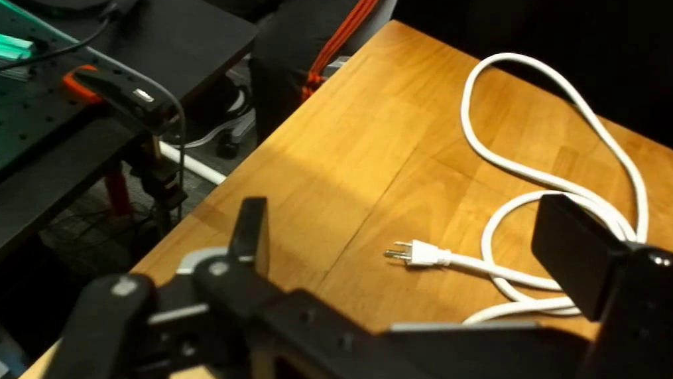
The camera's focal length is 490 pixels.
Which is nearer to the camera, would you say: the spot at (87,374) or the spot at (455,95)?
The spot at (87,374)
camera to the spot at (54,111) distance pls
0.400 m
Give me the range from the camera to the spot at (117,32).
0.493 m
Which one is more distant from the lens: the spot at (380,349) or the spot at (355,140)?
The spot at (355,140)
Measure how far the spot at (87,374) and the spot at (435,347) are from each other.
0.059 m
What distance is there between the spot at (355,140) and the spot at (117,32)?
0.273 m
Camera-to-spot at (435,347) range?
0.087 m
